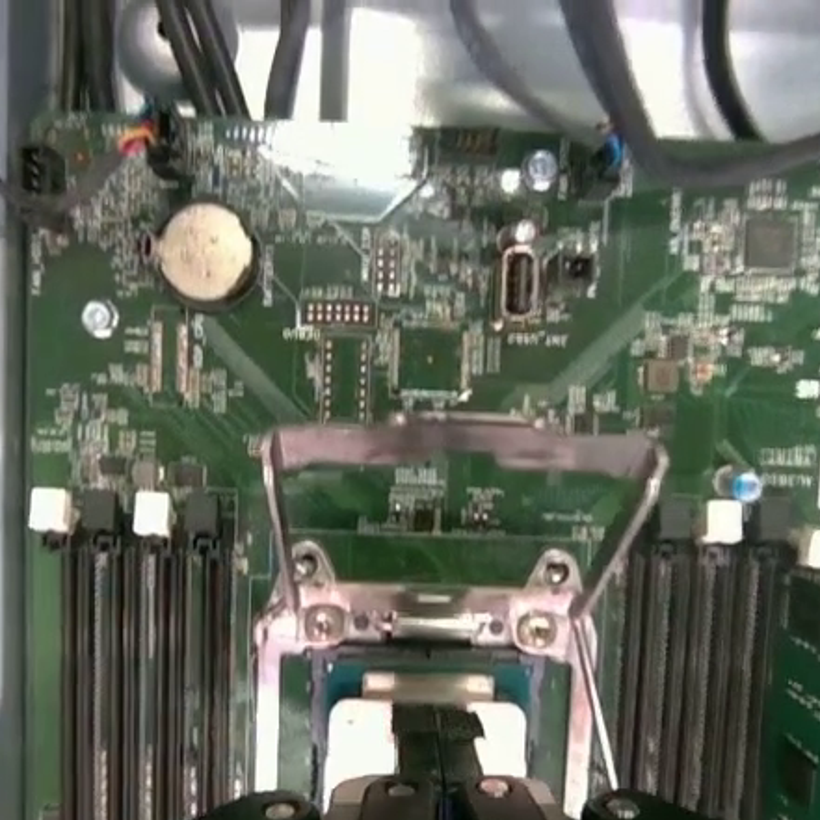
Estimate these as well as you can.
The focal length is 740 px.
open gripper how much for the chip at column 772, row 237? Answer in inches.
0.5 in
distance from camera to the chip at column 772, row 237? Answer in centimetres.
16.4 cm
